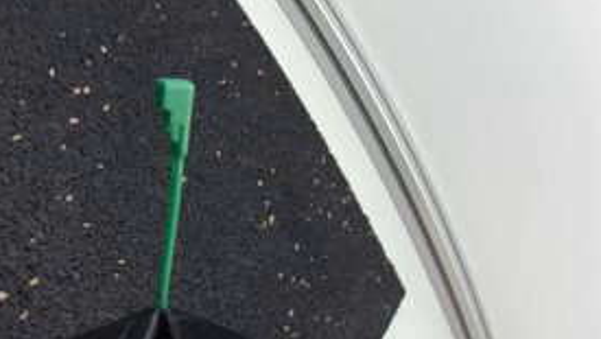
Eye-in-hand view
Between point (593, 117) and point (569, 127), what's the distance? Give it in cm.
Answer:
3.1
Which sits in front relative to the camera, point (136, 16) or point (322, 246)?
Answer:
point (136, 16)
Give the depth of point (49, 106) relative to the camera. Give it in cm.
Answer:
25.5
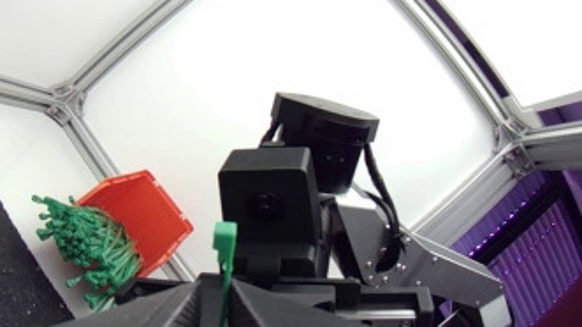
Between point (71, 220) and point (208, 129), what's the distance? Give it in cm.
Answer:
43.4
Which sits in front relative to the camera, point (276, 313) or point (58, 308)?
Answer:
point (276, 313)
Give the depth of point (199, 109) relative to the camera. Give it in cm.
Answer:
81.7
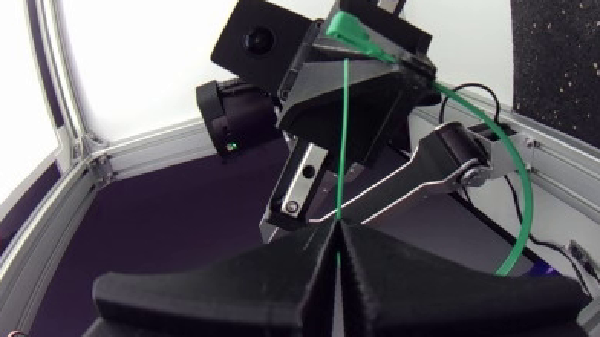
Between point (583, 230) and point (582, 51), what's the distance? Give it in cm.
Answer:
24.5
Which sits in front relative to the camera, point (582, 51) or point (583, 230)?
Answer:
point (582, 51)
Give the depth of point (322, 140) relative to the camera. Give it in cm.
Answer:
15.3
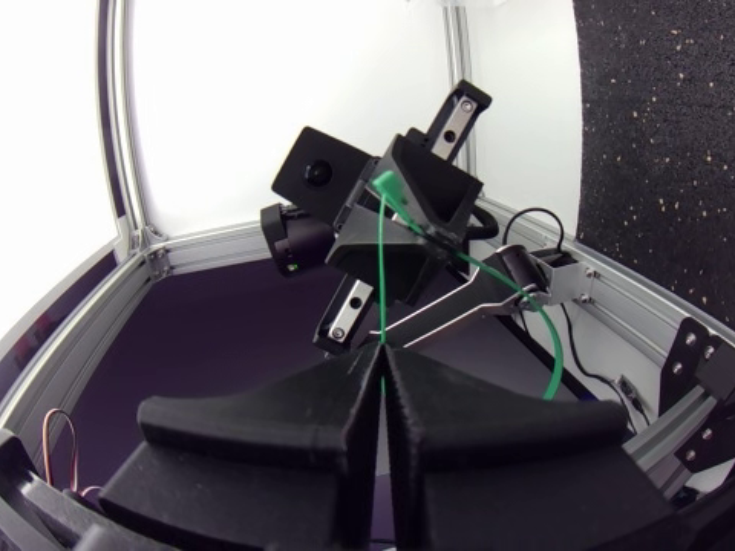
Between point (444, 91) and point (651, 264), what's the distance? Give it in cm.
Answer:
57.4
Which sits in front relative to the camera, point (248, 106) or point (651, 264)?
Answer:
point (651, 264)
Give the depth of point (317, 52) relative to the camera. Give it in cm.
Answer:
60.5
